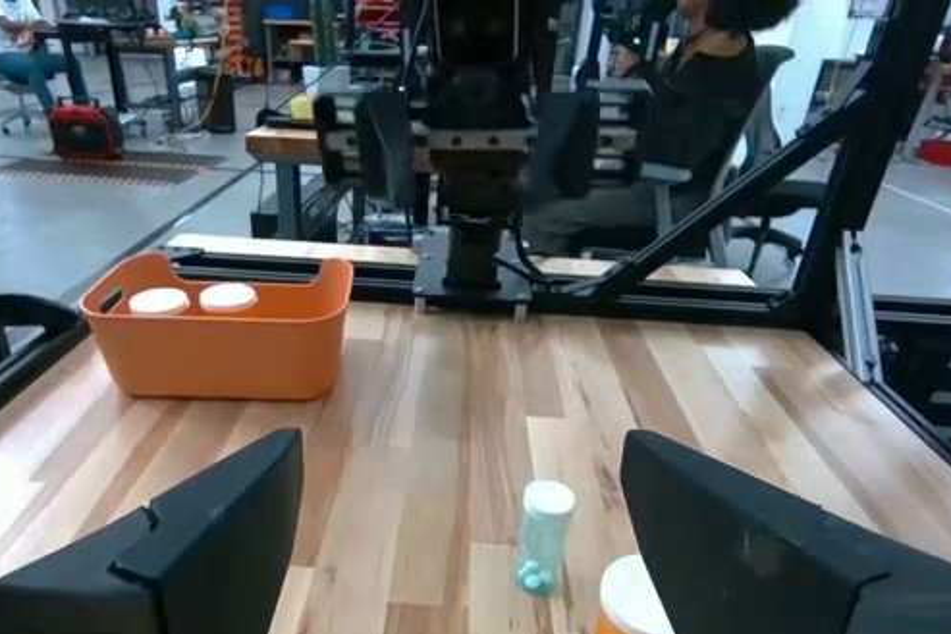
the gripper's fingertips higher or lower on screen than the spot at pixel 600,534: higher
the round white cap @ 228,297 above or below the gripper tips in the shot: above
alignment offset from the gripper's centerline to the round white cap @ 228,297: left: 17.0 cm, down: 8.0 cm
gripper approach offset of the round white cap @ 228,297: 40.9 cm
